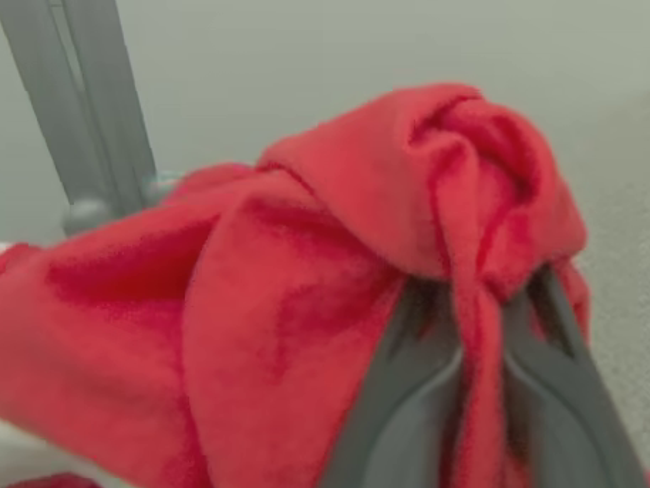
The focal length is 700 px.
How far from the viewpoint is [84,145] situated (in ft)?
2.024

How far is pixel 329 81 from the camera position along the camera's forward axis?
0.679 m

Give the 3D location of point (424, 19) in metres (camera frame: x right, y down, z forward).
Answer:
(0.100, -0.226, 0.682)

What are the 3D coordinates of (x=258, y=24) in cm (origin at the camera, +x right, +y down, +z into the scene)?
(-5.6, -19.0, 61.4)

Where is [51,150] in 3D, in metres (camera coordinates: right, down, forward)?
(-0.216, -0.077, 0.606)

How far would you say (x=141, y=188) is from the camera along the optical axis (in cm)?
66.3

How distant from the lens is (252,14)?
1.985ft

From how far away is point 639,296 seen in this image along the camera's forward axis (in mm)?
337

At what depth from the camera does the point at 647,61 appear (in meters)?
0.884

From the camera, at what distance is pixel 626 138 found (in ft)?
1.523

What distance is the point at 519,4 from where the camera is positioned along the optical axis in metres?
0.725

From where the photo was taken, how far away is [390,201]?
0.094m

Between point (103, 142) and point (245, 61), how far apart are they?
0.450 feet
